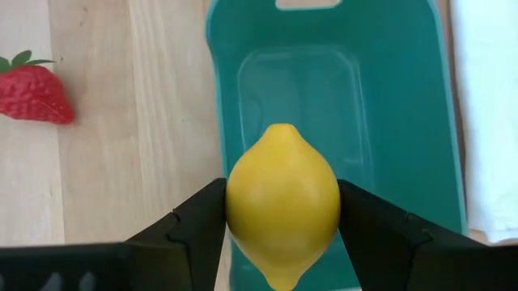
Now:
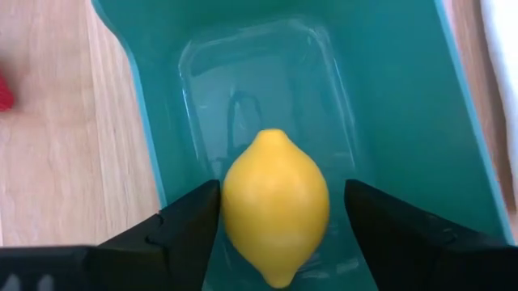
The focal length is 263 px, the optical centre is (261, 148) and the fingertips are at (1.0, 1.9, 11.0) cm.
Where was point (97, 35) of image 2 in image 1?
[140, 59]
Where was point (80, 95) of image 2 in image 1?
[126, 112]
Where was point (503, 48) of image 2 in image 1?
[469, 90]
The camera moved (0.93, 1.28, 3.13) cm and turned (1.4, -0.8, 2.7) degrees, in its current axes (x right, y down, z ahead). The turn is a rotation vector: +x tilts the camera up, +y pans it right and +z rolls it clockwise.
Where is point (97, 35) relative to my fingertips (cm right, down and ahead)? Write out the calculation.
Same point in image 1: (140, 59)
Lens distortion: small
Without the rotation = (140, 59) rotated by (-1.4, 0.8, -2.7) degrees = (141, 72)
Disparity in x = 141 - 97 = 44 px
Pixels from centre = 141 - 261 = -120 px
Depth = (focal length · move right - pixels from centre · move ahead) / disparity = (263 · 0.93 - (-120) · 3.13) / 44 = (244.59 - (-375.6)) / 44 = 620.19 / 44 = 14.1 cm
Right of the camera ≈ -8.9 cm
Down from the camera ≈ -6.2 cm
From the fingertips = (right, down, depth) - fingertips = (-8.9, -6.2, 14.1) - (1.0, 1.9, 11.0) = (-9.9, -8.1, 3.1) cm
Between the fingers? no
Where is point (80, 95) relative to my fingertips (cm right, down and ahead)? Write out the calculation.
Same point in image 1: (126, 112)
Lens distortion: small
Without the rotation = (126, 112) rotated by (-1.4, 0.8, -2.7) degrees = (130, 125)
Disparity in x = 130 - 80 = 50 px
Pixels from centre = 130 - 261 = -131 px
Depth = (focal length · move right - pixels from centre · move ahead) / disparity = (263 · 0.93 - (-131) · 3.13) / 50 = (244.59 - (-410.03)) / 50 = 654.62 / 50 = 13.1 cm
Right of the camera = (x - centre x) · depth / focal length = (80 - 261) · 13.1 / 263 = -9.0 cm
Down from the camera = (y - centre y) · depth / focal length = (95 - 148) · 13.1 / 263 = -2.6 cm
From the fingertips = (right, down, depth) - fingertips = (-9.0, -2.6, 13.1) - (1.0, 1.9, 11.0) = (-10.0, -4.5, 2.1) cm
Between the fingers? no
